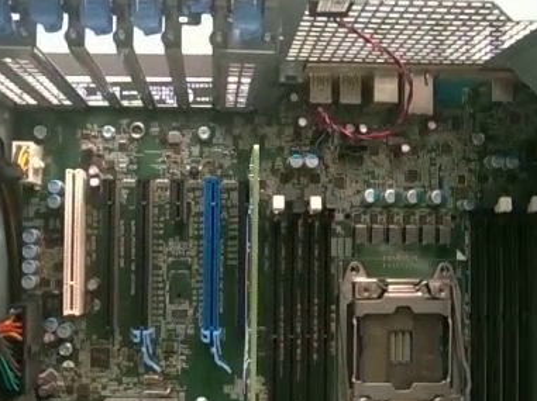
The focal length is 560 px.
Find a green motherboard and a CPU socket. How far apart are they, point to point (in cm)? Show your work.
Green motherboard: at (227, 224), depth ≈ 34.0 cm
CPU socket: at (396, 345), depth ≈ 33.8 cm
Offset in the image plane ≈ 12.7 cm
Depth offset = 34.0 - 33.8 = 0.2 cm
Straight-line distance = sqrt(offset in the image plane^2 + depth offset^2) = sqrt(12.7^2 + 0.2^2) = 12.7 cm
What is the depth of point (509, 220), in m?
0.341
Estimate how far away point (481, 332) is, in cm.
33.9
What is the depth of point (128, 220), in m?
0.338
